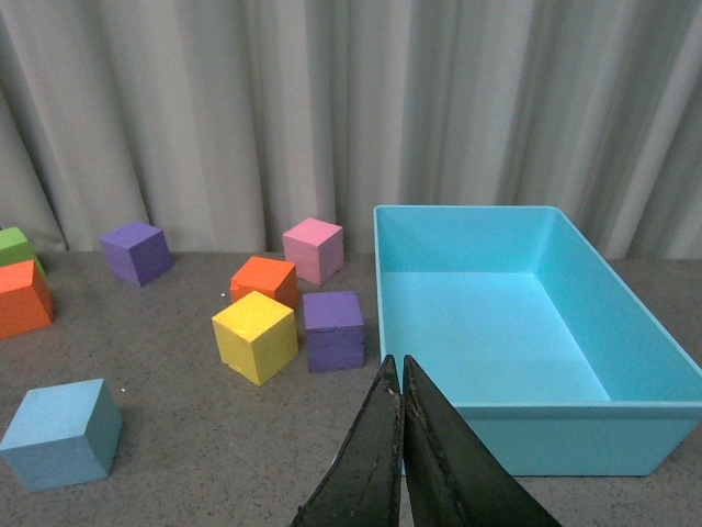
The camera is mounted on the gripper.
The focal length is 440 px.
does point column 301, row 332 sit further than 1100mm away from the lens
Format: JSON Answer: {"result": false}
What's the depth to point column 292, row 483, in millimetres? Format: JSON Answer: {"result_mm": 354}
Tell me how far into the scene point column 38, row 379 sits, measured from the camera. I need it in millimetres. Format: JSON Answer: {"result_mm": 452}
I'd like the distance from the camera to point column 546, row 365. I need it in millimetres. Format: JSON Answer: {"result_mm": 466}
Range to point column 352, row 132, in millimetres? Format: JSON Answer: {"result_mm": 626}
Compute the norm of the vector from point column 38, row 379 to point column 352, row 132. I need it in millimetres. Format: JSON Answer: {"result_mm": 485}
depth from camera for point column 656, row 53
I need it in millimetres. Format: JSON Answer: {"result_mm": 559}
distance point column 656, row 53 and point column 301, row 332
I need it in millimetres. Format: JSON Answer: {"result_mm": 575}
